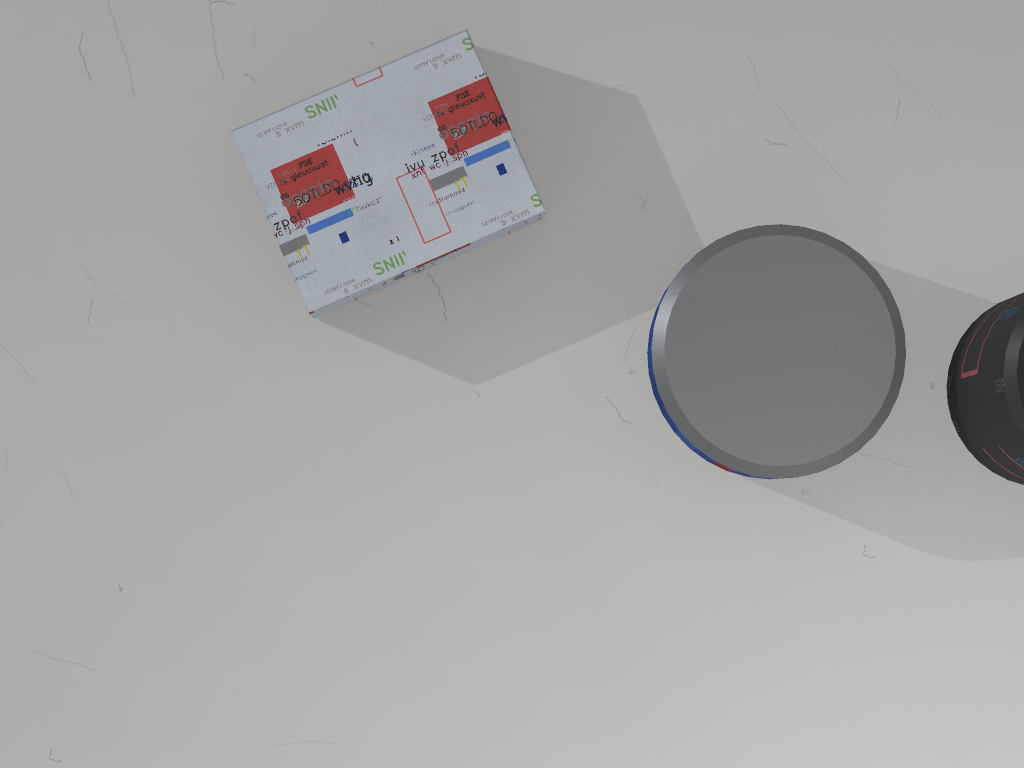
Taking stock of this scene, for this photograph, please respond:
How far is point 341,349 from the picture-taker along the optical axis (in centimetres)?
90.1

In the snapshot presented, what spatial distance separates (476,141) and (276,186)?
0.226 ft

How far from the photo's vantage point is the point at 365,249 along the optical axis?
2.864 ft

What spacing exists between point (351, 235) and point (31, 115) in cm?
12.5

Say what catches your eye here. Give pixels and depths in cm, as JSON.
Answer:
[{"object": "box", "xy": [389, 174], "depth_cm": 87.4}]

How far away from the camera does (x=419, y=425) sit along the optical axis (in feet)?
2.952

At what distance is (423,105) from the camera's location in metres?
0.875

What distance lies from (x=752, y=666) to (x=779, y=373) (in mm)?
105

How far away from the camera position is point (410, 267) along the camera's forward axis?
0.873 m

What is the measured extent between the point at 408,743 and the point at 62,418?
0.164m

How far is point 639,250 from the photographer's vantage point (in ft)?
2.961

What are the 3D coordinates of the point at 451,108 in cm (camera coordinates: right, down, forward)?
(-2.0, -9.2, 87.5)

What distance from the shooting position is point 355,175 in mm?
874

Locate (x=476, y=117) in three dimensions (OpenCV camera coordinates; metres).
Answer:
(-0.012, -0.089, 0.875)

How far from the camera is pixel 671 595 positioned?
2.944 feet
